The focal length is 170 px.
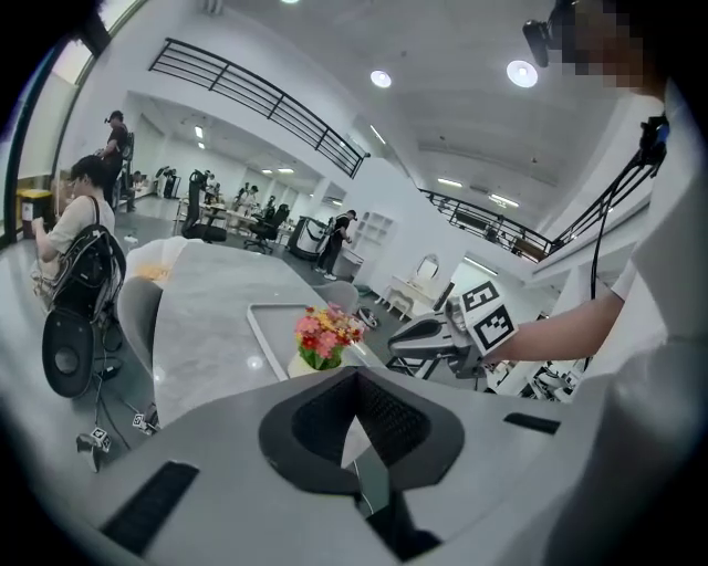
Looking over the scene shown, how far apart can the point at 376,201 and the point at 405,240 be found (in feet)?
4.305

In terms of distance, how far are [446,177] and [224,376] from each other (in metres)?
8.172

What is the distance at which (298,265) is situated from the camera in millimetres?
3470

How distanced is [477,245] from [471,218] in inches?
34.11

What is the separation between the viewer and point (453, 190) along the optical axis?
18.841 feet

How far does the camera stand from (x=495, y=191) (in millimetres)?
4605

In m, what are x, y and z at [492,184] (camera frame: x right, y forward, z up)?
(4.968, 4.374, 3.628)

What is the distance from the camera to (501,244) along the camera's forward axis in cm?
354.8

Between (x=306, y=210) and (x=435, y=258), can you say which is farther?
(x=306, y=210)

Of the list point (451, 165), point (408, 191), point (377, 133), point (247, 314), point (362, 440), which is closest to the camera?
point (362, 440)

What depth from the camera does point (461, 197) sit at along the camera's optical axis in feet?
18.590

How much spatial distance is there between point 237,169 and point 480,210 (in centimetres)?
780.0

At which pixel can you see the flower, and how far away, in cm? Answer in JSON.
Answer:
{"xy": [325, 335], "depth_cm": 30.8}

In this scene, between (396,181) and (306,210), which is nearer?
(396,181)

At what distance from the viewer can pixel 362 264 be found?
369.1cm

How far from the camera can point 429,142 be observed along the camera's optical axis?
444.1cm

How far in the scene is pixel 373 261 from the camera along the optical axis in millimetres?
3883

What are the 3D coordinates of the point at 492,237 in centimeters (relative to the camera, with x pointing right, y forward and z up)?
(381.8, 370.4, 132.9)
